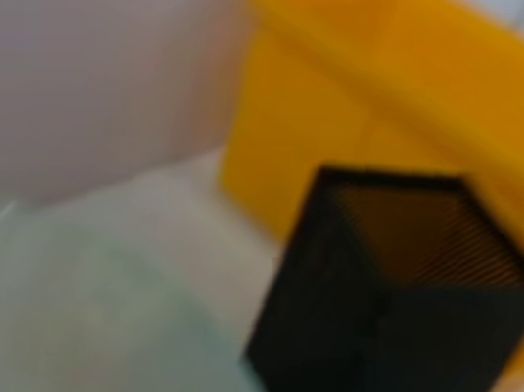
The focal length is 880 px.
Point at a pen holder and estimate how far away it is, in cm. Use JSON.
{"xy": [403, 303], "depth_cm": 29.6}
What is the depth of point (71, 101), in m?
0.426
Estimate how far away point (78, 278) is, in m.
0.367
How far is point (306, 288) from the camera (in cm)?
33.8
